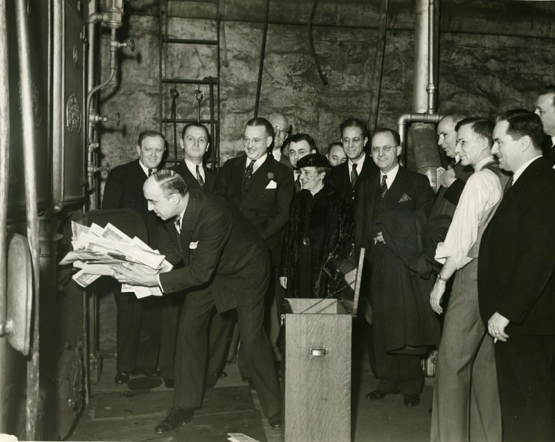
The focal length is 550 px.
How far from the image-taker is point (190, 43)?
5.52 m

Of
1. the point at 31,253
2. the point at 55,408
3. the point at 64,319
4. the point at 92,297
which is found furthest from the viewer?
the point at 92,297

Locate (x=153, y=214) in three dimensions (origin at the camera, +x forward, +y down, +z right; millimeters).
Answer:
(4535, -51, -1029)

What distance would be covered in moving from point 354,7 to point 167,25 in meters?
1.94

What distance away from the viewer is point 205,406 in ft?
13.1

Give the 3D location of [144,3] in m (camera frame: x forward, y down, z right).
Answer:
(5.41, -2.16, -1.32)

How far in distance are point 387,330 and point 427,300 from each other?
37 centimetres

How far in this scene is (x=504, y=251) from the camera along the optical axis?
104 inches

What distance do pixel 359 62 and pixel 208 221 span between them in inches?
130

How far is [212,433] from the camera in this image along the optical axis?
11.6 ft

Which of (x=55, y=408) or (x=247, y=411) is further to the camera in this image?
(x=247, y=411)

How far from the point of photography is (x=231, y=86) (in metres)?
5.66

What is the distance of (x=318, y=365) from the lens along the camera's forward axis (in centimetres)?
280

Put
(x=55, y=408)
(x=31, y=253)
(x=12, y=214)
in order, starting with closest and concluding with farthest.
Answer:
(x=31, y=253), (x=12, y=214), (x=55, y=408)

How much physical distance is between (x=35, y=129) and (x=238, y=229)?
1.34 metres

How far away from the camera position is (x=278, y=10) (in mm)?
5602

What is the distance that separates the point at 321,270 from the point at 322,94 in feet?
7.91

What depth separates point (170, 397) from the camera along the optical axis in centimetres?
419

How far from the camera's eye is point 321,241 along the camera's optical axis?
410 cm

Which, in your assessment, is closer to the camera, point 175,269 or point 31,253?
point 31,253

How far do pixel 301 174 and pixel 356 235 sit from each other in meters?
0.65

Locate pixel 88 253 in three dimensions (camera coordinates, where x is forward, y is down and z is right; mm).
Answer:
(3049, 184, -1059)

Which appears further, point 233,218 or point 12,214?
point 233,218
